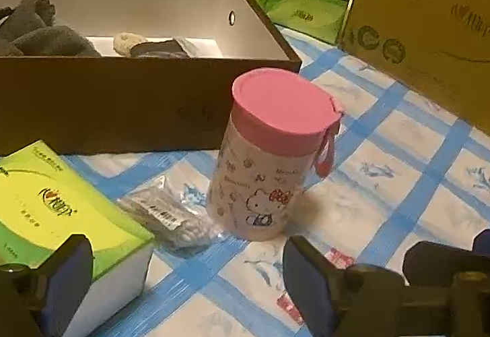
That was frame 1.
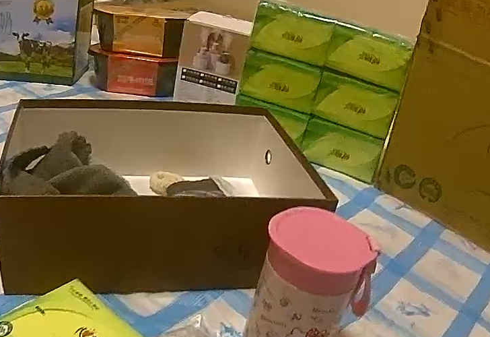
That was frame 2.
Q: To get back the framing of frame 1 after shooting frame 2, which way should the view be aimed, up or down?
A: down
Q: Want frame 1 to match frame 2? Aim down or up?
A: up
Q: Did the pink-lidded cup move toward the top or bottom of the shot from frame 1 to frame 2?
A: bottom
